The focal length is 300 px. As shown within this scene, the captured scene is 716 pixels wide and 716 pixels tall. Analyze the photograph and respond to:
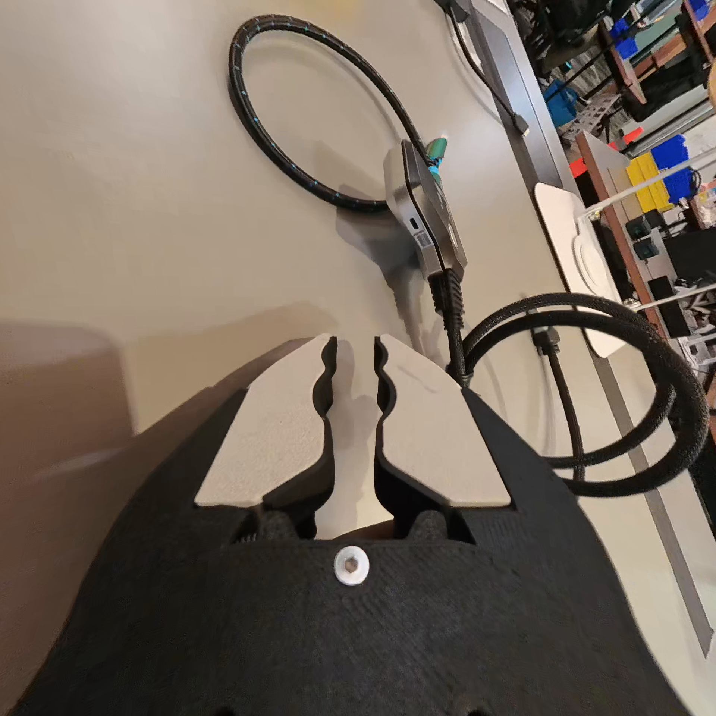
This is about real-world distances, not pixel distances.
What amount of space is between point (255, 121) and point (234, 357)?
12.6 centimetres

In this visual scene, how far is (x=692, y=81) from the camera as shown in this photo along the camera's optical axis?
3761mm

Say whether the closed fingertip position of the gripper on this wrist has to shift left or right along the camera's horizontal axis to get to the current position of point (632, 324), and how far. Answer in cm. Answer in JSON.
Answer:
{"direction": "right", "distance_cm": 11.2}

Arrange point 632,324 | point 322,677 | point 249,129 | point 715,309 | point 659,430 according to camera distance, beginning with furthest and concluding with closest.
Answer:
point 715,309 → point 659,430 → point 249,129 → point 632,324 → point 322,677

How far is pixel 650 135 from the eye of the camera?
418.9cm

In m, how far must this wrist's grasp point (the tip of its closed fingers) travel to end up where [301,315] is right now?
0.032

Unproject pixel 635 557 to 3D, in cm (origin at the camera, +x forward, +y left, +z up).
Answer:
(28.7, -26.5, -19.1)

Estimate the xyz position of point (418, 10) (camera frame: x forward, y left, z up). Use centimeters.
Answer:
(30.8, -6.2, 35.6)

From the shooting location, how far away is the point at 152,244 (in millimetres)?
123

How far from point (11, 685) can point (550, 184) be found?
575 millimetres

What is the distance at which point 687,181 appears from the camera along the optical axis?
1.418 meters

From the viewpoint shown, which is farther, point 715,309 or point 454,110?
point 715,309

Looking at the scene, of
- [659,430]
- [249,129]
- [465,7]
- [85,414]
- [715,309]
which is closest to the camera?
[85,414]

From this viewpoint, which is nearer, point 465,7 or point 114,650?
point 114,650

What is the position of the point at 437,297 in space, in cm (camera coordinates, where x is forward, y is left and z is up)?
(16.9, -4.5, 3.4)

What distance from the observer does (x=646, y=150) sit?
4642 mm

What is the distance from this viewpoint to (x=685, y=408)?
116 millimetres

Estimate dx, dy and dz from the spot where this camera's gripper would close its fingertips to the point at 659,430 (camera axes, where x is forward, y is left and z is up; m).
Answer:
(0.269, -0.416, -0.108)

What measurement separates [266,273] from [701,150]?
2.946m

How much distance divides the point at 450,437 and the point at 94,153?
0.169m

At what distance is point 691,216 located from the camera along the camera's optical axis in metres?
2.564

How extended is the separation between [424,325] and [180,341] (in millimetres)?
143

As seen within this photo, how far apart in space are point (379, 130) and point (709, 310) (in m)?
2.152

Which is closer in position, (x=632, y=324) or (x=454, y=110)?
(x=632, y=324)

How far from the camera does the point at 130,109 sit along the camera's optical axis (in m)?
0.131

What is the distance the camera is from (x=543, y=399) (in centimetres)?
26.3

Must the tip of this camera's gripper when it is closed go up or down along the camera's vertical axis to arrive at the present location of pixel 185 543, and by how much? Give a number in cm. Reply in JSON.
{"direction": "down", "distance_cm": 4.3}
